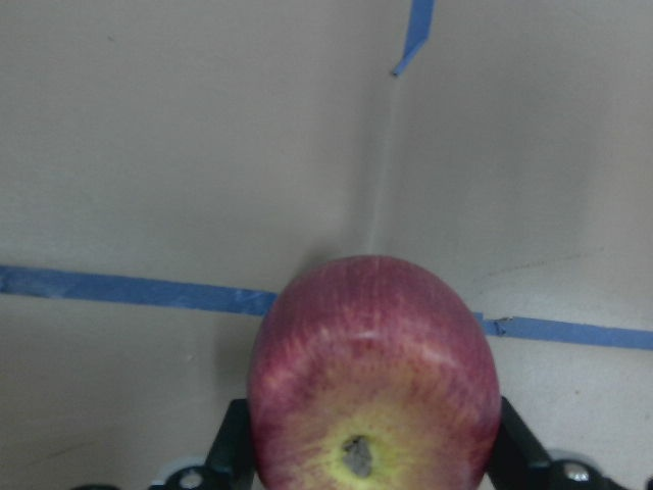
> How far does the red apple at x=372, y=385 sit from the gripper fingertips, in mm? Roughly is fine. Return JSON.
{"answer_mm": 33}
